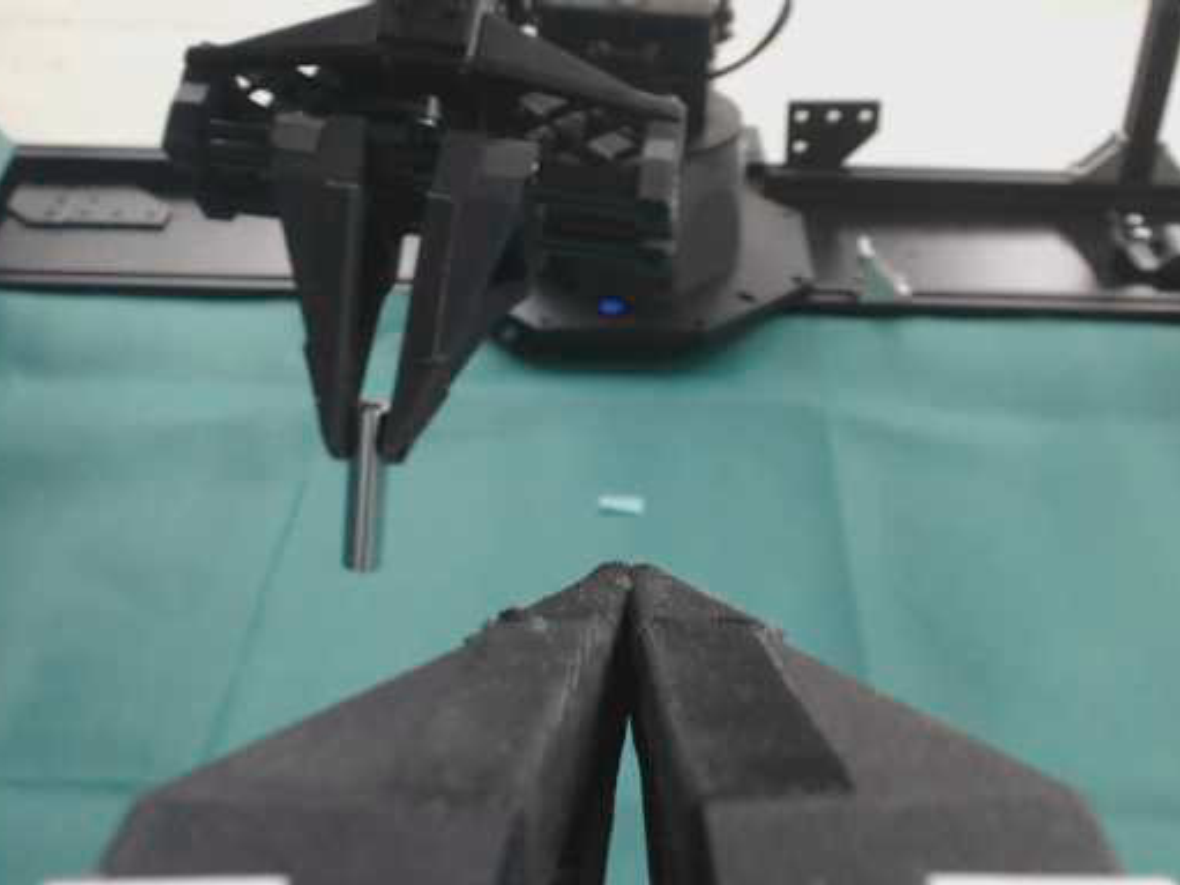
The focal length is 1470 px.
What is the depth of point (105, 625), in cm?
54.1
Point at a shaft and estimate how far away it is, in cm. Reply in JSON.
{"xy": [363, 486], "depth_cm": 34.1}
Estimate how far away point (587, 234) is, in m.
0.389
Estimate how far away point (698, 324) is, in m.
0.711
